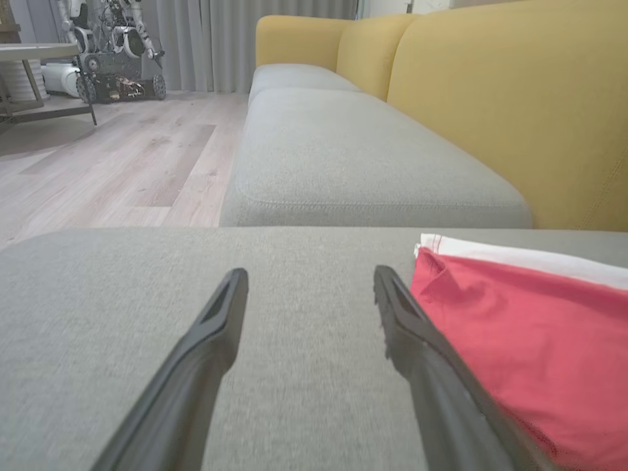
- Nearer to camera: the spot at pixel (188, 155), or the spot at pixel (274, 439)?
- The spot at pixel (274, 439) is in front.
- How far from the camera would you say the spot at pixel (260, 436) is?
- Approximately 0.5 feet.
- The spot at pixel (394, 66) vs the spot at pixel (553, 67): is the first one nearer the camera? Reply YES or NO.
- NO
